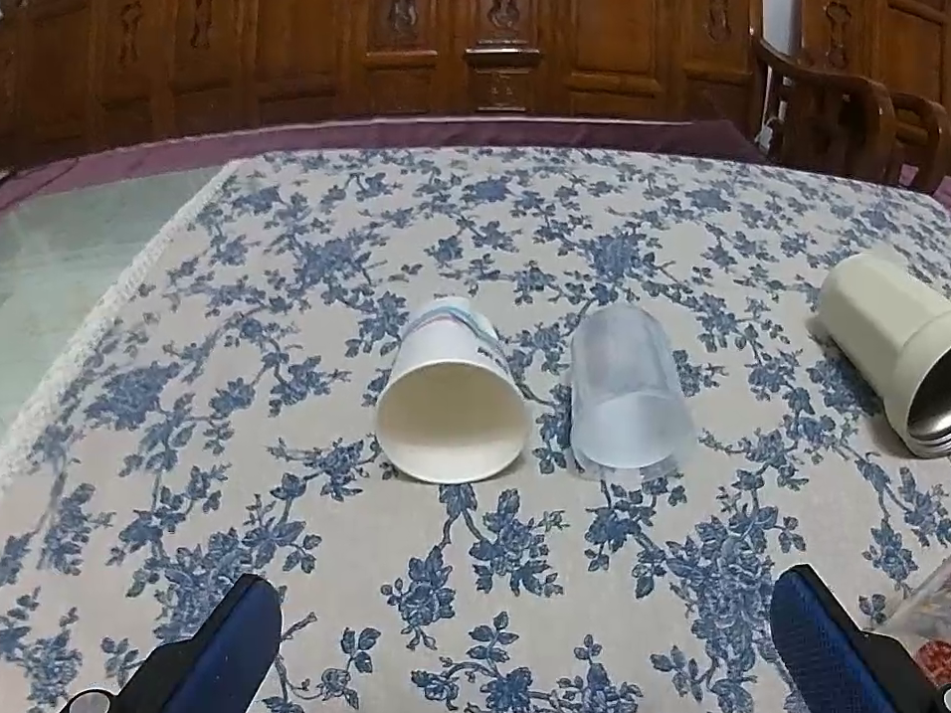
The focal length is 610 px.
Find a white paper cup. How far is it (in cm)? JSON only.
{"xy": [450, 403], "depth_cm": 27.5}
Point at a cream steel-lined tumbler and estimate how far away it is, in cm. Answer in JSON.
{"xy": [916, 350], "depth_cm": 29.2}
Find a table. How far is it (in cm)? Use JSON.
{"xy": [430, 245], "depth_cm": 48.7}
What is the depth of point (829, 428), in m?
0.34
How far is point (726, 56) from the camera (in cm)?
119.7
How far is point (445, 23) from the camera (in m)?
1.15
